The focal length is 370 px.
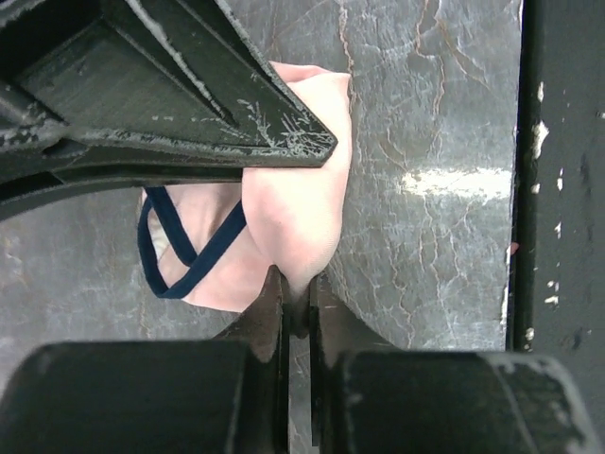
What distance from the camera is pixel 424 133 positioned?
5.84 inches

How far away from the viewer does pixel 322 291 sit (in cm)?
11.3

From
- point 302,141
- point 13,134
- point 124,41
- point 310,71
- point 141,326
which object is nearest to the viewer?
point 13,134

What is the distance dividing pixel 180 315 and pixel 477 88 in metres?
0.161

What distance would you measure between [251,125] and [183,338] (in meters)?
0.108

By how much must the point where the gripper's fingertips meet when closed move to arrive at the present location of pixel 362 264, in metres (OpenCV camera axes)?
(0.024, -0.004, 0.003)

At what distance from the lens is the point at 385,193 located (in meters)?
0.151

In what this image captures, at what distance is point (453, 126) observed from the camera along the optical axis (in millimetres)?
146

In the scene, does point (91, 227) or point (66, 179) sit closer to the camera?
point (66, 179)

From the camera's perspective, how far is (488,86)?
143 mm

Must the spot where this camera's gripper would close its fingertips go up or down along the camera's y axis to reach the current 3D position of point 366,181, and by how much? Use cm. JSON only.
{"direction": "up", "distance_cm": 3.8}

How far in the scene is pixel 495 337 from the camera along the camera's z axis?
0.454 ft

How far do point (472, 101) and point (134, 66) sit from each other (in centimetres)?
12.0

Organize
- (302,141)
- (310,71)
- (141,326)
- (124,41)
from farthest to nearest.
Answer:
(141,326), (310,71), (302,141), (124,41)

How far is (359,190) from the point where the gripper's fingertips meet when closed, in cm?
4.2

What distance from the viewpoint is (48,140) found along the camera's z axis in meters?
0.082

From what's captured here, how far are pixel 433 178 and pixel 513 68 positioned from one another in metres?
0.051

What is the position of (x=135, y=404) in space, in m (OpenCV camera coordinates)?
(-0.014, 0.015, 0.031)

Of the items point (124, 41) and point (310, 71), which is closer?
point (124, 41)

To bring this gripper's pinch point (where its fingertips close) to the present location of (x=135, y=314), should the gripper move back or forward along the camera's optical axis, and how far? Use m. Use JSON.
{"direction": "forward", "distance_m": 0.030}

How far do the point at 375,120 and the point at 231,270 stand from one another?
0.286 feet

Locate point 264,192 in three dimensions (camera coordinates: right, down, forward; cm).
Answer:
(-1.5, -1.2, 12.6)

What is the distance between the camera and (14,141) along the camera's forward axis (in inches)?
3.02

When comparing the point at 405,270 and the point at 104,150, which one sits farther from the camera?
the point at 405,270

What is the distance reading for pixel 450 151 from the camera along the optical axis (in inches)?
5.73

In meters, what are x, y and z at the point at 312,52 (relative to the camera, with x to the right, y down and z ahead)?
(0.002, -0.077, 0.162)

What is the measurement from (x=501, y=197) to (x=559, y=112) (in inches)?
1.45
